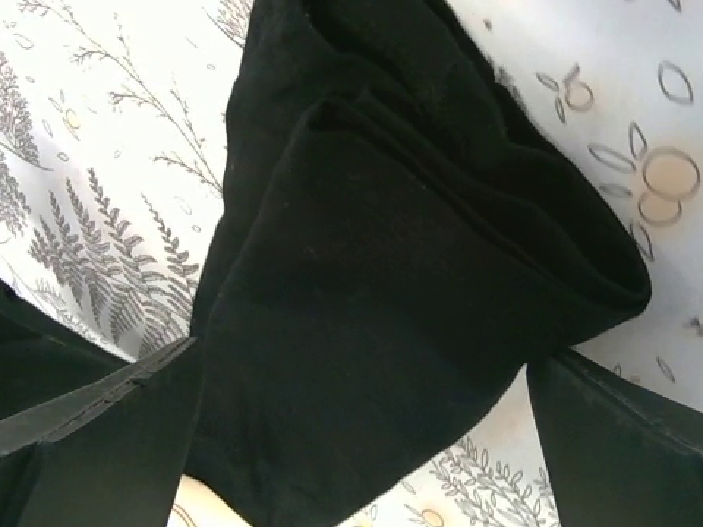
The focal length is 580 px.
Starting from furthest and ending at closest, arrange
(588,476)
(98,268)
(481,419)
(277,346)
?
(98,268) → (277,346) → (481,419) → (588,476)

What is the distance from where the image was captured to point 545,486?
0.552ft

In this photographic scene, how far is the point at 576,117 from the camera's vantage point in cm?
12.1

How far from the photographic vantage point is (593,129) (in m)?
0.120

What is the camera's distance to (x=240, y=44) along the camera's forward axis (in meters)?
0.161

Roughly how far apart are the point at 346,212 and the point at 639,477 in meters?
0.088

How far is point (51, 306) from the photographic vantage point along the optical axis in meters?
0.299

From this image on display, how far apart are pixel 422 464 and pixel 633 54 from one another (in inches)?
5.34

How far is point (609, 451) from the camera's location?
9.6 centimetres

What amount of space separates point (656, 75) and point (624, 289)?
4.5cm

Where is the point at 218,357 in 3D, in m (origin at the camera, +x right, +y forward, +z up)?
(-0.048, 0.209, -0.034)

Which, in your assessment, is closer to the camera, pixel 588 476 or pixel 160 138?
pixel 588 476

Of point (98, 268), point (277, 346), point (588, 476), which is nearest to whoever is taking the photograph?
point (588, 476)

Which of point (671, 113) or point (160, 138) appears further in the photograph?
point (160, 138)

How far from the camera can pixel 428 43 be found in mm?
127

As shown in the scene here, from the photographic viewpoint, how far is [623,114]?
11.5 cm

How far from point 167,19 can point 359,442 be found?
14.8 cm

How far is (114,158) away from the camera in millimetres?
216

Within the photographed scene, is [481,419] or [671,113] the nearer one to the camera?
[671,113]

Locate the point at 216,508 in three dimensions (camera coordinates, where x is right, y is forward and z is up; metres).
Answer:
(-0.057, 0.242, -0.104)

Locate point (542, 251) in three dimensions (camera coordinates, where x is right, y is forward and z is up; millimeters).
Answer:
(43, 127, 3)

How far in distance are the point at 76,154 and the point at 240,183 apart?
3.68 inches

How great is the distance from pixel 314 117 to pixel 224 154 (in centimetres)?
5.6
